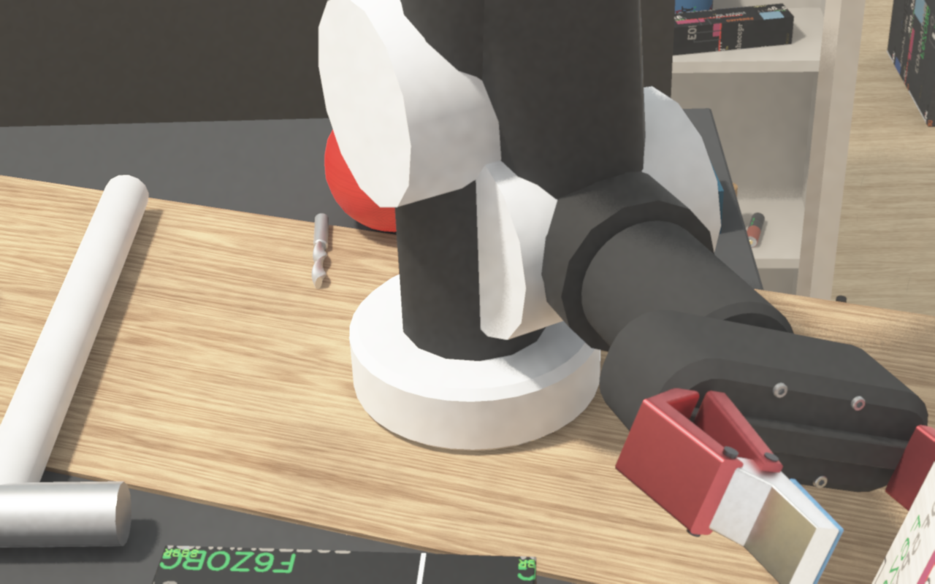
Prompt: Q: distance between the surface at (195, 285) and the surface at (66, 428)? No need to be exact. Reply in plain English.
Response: I get 128 mm.

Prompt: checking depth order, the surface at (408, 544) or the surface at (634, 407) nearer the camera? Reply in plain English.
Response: The surface at (634, 407) is closest.

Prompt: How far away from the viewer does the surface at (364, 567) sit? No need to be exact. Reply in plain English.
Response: I'd estimate 522 mm.

